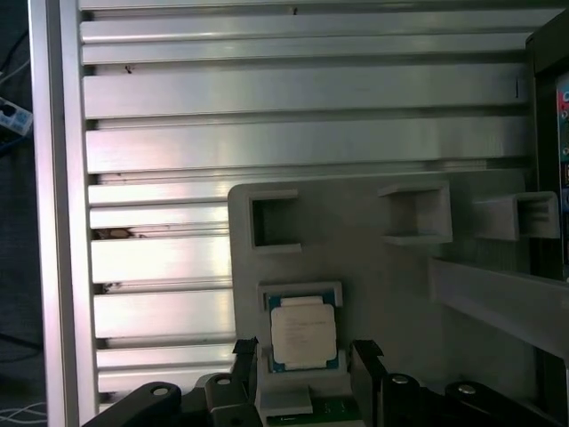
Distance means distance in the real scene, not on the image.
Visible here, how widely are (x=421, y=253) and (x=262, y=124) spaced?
14.8 cm

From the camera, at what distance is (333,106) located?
0.846ft

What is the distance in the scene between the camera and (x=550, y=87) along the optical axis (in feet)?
0.794

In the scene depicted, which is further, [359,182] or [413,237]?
[359,182]

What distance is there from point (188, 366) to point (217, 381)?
16.1cm

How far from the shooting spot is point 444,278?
0.234 meters

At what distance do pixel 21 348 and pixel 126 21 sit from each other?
46.77 inches

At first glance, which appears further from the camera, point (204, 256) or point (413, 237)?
point (204, 256)

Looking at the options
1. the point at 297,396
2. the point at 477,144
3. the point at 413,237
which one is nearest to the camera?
the point at 413,237

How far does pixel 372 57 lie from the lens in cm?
25.9

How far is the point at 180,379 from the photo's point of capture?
0.836 feet

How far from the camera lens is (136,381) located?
0.254 metres

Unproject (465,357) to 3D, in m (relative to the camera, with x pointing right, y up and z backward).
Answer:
(0.132, -0.102, -0.254)

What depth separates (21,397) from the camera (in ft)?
3.489

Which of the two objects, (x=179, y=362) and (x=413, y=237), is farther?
(x=179, y=362)

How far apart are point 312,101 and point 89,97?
16.2cm

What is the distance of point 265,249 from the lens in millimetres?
212

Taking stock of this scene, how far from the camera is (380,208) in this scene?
0.825ft

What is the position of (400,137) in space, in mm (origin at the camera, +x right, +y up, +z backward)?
(86, 59, -259)

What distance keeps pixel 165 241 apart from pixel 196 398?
6.48 inches

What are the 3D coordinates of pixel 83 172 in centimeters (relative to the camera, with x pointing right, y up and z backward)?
(-14.5, 3.3, -25.2)

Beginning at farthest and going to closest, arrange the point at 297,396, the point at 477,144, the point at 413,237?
1. the point at 477,144
2. the point at 297,396
3. the point at 413,237

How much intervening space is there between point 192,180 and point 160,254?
2.32 inches
